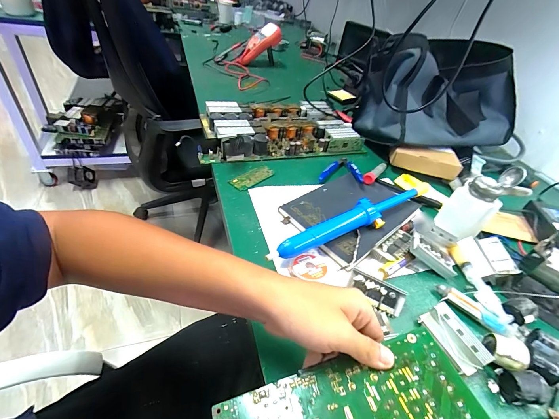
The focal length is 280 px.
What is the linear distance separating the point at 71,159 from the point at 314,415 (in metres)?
1.717

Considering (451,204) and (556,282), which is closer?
(556,282)

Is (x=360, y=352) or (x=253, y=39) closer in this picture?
(x=360, y=352)

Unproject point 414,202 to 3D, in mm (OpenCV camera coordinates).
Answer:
(234, -13, 494)

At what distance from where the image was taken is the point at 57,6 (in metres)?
0.790

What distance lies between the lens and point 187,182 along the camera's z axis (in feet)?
3.328

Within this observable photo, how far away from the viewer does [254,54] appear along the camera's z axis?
995mm

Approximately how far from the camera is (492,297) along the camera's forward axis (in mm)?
383

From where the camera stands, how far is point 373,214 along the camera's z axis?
0.426 metres

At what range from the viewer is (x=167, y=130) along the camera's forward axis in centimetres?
84.9

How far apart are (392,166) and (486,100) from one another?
0.281m

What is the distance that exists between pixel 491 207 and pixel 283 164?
1.144ft

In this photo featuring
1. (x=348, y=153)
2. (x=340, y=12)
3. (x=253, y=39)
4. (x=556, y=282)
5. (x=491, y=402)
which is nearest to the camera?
(x=491, y=402)

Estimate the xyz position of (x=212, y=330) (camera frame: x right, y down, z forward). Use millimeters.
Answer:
(-120, 218, 512)

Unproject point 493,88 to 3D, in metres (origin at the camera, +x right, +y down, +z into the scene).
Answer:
(0.473, -0.268, 0.630)

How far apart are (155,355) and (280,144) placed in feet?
1.489

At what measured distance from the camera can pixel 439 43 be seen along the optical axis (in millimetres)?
715

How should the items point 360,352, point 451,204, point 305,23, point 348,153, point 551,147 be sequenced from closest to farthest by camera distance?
point 360,352 → point 451,204 → point 348,153 → point 551,147 → point 305,23

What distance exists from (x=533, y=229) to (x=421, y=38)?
0.411 metres

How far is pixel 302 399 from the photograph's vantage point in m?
0.226

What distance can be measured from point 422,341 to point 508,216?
1.360 ft

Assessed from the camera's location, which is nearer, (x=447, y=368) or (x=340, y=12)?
(x=447, y=368)

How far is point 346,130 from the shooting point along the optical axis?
65.1 centimetres
